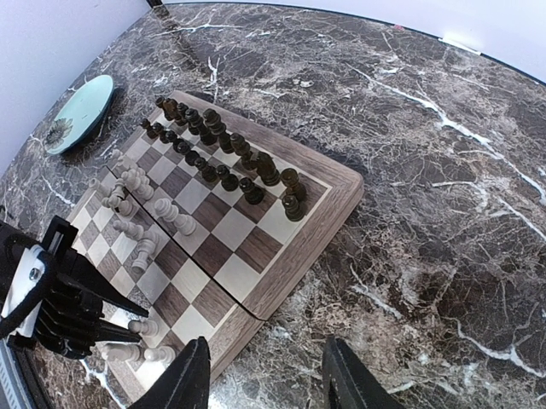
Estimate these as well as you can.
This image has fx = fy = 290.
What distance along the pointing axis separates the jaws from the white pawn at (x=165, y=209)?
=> 0.182 meters
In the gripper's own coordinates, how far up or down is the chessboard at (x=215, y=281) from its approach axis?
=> Down: 0.072 meters
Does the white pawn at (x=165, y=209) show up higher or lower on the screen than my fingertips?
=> Higher
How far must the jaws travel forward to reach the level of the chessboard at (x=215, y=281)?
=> 0.123 meters
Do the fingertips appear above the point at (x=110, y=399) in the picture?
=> Yes
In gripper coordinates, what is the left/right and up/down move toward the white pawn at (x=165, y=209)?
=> Left: 0.097 meters, then down: 0.034 meters
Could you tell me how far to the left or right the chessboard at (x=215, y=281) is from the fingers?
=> Left: 0.042 meters
